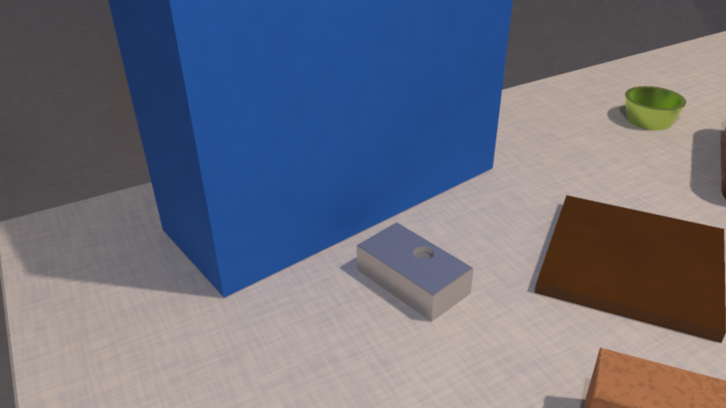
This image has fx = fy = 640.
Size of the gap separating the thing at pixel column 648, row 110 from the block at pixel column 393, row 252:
276mm
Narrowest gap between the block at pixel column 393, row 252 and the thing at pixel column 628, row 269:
40mm
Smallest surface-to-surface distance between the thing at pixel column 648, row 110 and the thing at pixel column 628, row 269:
145mm
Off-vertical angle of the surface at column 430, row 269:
90°
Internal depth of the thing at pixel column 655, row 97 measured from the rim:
17mm
